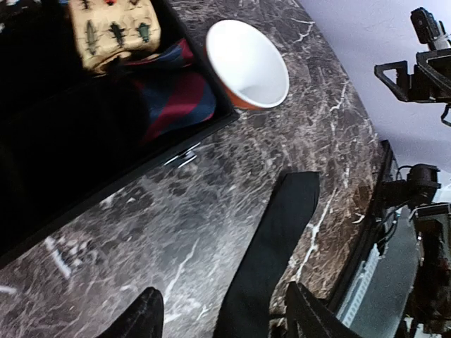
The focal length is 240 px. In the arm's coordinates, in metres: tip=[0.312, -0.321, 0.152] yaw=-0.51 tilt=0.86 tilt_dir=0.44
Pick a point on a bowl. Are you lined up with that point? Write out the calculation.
Bowl: at (246, 61)
Where the gripper would land if lowered vertically: (141, 261)
Gap right in the picture ≈ 0.108 m
Gap up in the picture ≈ 0.235 m
Picture right, in the arm's axes = (cos(yaw), sin(yaw)) = (cos(-0.51), sin(-0.51)) = (0.873, -0.488)
Picture up, in the arm's axes = (-sin(yaw), cos(yaw)) = (0.488, 0.873)
Move = gap right × picture right + gap up × picture up = 0.108 × (0.873, -0.488) + 0.235 × (0.488, 0.873) = (0.209, 0.152) m
Goal = tip + move = (0.312, -0.321) + (0.209, 0.152) = (0.521, -0.169) m
Length of the move = √(0.209² + 0.152²) = 0.258 m
Lined up (within 0.02 m)? 0.258 ≥ 0.02, so no
